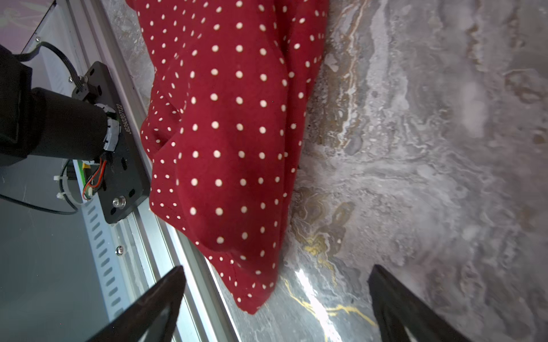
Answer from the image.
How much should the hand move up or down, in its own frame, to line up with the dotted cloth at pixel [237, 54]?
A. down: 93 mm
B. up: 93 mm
B
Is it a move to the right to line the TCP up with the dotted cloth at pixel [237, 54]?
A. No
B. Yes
A
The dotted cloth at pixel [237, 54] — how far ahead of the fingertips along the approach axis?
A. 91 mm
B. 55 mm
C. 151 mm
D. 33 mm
B
